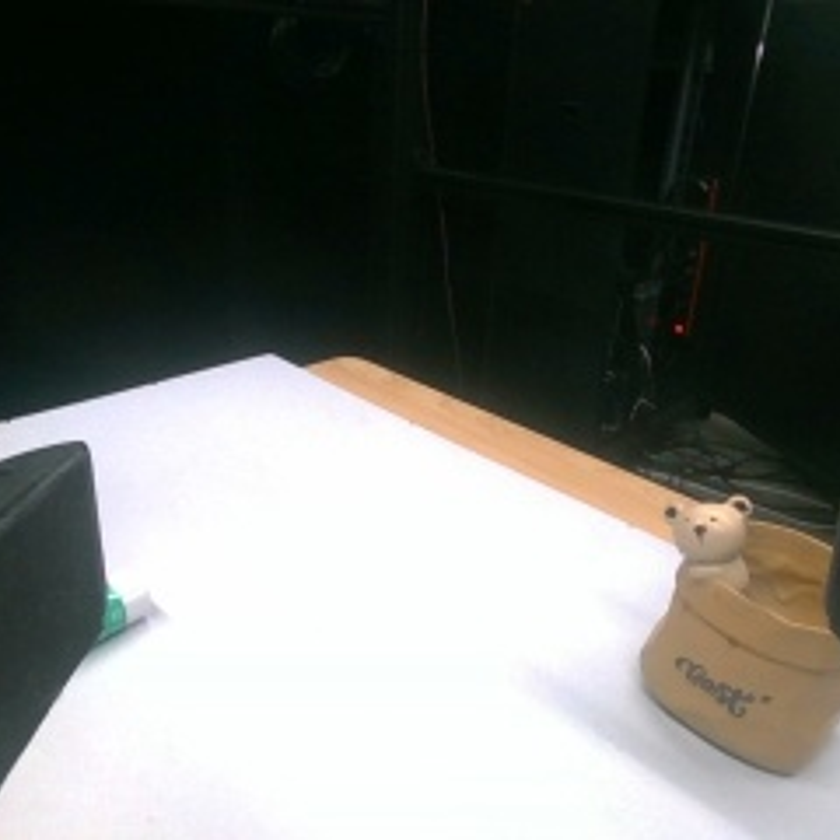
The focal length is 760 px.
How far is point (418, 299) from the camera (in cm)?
158.6
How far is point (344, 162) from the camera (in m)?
1.470
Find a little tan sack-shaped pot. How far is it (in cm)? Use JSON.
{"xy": [750, 673], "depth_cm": 29.4}
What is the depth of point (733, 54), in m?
1.792
